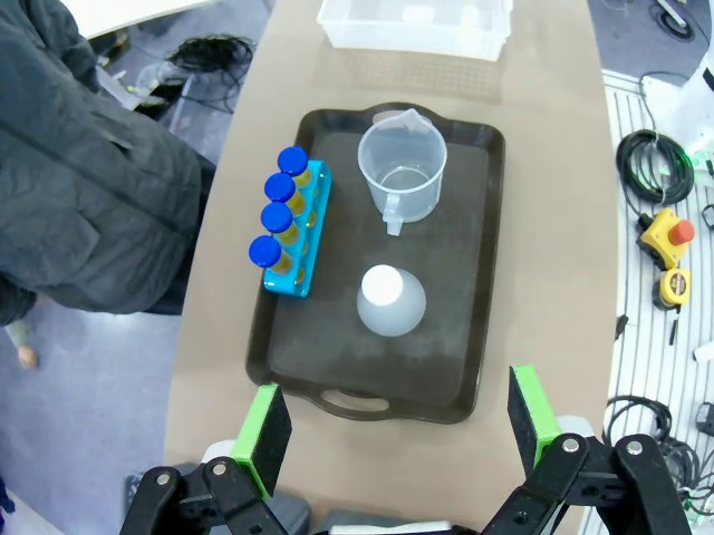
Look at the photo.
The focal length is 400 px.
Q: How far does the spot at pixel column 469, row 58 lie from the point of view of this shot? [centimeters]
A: approximately 56.6 cm
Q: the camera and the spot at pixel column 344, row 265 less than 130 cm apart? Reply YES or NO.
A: YES
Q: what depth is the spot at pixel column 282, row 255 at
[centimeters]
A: approximately 45.5 cm
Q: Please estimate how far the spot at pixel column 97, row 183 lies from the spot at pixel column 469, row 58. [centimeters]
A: approximately 59.1 cm
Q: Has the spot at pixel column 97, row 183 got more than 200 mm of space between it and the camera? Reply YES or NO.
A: YES
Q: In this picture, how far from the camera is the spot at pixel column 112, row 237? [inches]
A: approximately 21.1 in
